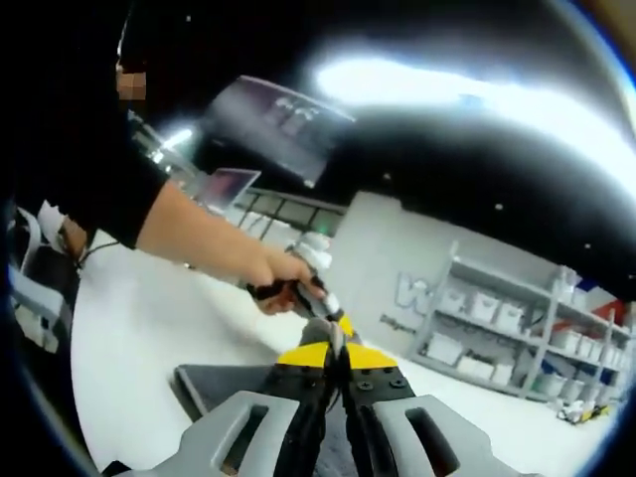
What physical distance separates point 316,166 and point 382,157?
240.7 cm

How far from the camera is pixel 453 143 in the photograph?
73.53 inches

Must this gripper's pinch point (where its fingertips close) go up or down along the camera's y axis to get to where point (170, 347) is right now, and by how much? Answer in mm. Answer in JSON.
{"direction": "down", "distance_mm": 59}

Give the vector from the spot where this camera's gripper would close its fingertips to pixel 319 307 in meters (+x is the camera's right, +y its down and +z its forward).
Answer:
(-0.030, 0.038, 0.190)

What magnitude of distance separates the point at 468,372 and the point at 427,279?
4.498ft

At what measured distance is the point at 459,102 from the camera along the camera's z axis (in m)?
1.367

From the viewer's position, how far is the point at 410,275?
273.9 cm

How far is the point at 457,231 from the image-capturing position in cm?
274.7

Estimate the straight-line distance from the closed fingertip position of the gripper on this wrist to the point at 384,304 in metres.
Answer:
2.766

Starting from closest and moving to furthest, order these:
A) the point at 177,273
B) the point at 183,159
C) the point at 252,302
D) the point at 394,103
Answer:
the point at 177,273 < the point at 252,302 < the point at 394,103 < the point at 183,159

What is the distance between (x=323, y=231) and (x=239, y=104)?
3.524 metres

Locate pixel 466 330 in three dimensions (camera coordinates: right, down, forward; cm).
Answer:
(171.7, 105.7, 214.1)

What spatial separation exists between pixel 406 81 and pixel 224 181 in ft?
5.602

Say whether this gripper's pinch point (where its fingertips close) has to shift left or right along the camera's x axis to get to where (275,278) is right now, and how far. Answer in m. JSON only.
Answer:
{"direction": "left", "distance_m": 0.096}

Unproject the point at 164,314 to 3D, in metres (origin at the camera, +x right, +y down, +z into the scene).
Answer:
(-0.243, 0.097, 0.224)

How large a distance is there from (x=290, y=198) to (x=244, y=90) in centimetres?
418.3

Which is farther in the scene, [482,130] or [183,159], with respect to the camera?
[183,159]

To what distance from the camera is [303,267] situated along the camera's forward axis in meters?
0.321

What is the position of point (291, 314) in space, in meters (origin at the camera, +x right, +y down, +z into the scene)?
(-0.167, 0.280, 0.841)

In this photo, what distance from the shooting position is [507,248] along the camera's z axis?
91.49 inches

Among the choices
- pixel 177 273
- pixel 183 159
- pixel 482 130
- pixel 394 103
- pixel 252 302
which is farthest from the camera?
pixel 183 159

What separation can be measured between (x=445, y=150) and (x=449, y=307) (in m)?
1.790

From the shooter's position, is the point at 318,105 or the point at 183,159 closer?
the point at 318,105

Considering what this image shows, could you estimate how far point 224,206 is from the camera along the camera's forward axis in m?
0.574

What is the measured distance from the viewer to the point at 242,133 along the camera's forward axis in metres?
0.653

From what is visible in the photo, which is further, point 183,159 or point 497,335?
point 183,159

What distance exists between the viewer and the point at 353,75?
58.17 inches
